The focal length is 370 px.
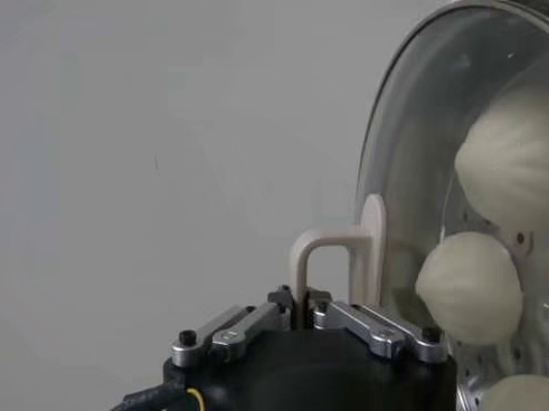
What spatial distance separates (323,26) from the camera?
509 millimetres

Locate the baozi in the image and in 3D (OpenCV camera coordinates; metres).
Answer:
(532, 156), at (0.127, -0.024, 0.178)

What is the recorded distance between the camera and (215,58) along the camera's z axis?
49.9 cm

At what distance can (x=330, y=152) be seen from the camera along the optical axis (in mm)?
505

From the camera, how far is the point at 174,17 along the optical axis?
1.625 feet

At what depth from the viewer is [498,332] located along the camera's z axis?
0.742ft

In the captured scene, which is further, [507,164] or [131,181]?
[131,181]

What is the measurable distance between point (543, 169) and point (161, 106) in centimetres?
44.0

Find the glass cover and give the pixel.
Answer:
[423,134]

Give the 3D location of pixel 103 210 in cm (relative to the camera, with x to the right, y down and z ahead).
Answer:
(-22.7, 0.7, 48.7)

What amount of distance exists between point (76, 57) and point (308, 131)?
1.055 ft

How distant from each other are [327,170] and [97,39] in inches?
13.83

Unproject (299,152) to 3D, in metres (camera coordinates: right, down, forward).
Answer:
(0.034, -0.072, 0.503)

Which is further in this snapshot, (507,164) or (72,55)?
(72,55)

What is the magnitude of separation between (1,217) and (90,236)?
115mm

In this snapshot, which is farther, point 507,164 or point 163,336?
point 163,336

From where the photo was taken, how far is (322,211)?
0.50 meters

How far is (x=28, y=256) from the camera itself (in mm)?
481

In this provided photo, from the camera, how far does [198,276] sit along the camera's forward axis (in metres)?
0.49
